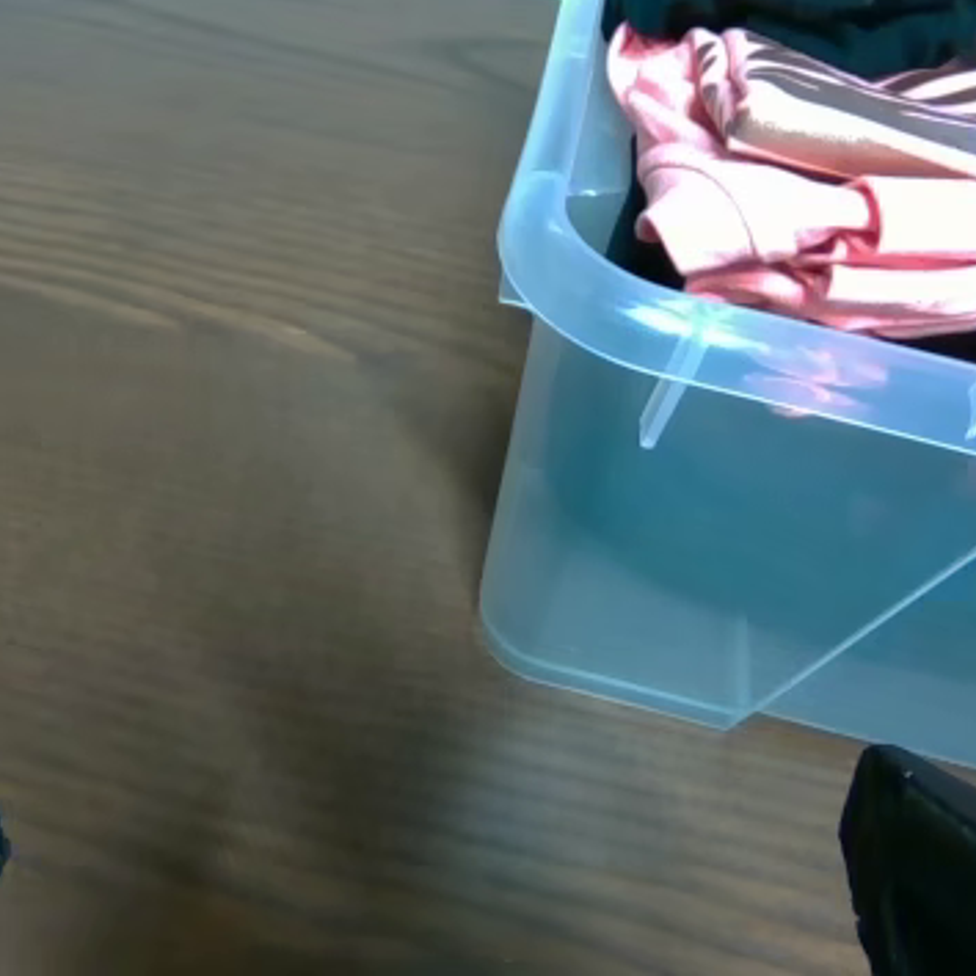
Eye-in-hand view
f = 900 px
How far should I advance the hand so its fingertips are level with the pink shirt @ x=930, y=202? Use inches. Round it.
4
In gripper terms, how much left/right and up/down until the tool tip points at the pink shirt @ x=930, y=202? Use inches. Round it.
4 to the right and 2 up
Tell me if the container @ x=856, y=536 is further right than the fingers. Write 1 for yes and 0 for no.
1
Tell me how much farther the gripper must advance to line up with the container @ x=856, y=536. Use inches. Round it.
3
